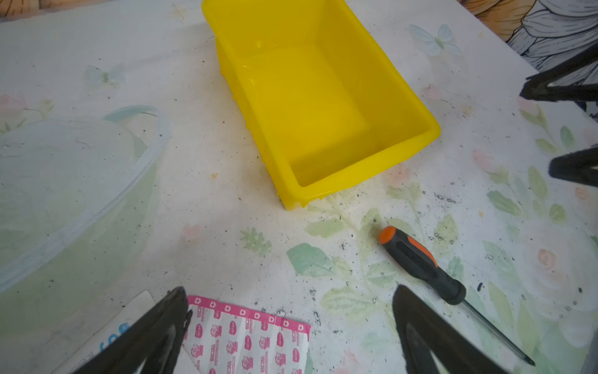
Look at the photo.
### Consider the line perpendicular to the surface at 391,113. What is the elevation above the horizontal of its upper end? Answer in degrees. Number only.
4

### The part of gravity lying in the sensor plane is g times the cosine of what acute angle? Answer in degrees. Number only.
66

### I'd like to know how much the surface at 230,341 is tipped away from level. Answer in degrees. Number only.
2

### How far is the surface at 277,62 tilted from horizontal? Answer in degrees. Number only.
2

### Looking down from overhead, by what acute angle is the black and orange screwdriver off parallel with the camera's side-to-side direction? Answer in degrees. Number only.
40

